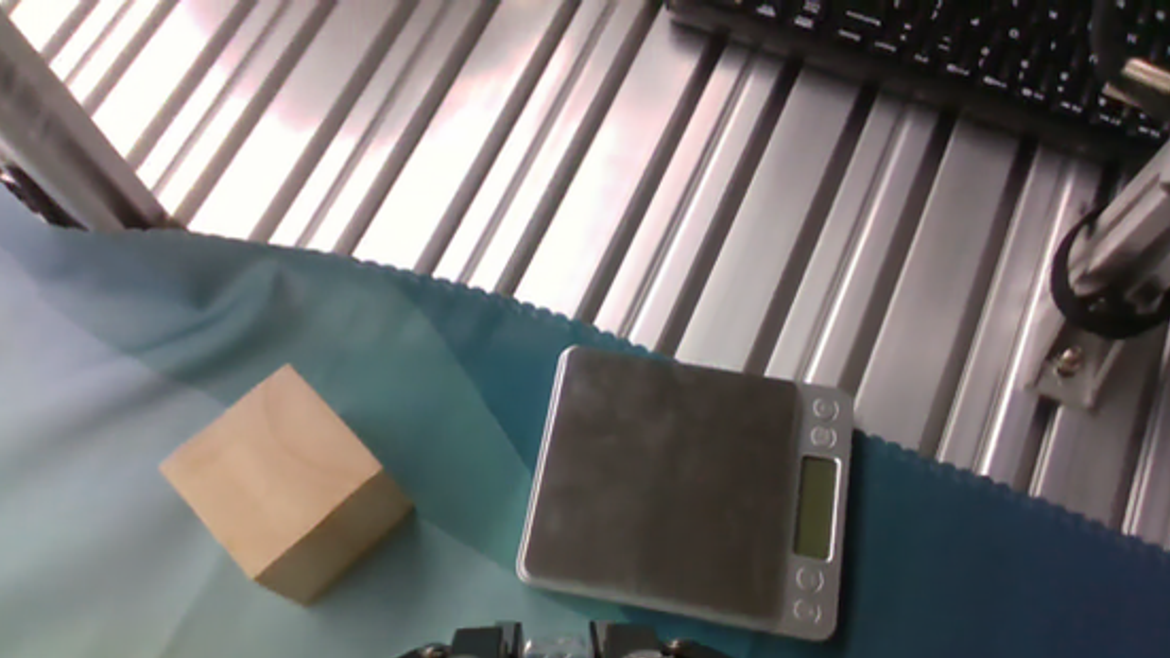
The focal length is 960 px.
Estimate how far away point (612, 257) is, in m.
0.45
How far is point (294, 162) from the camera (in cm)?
47.4
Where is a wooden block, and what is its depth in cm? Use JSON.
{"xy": [285, 510], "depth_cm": 34.5}
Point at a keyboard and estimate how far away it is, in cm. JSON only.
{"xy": [905, 52], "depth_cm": 45.7}
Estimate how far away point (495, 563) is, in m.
0.39
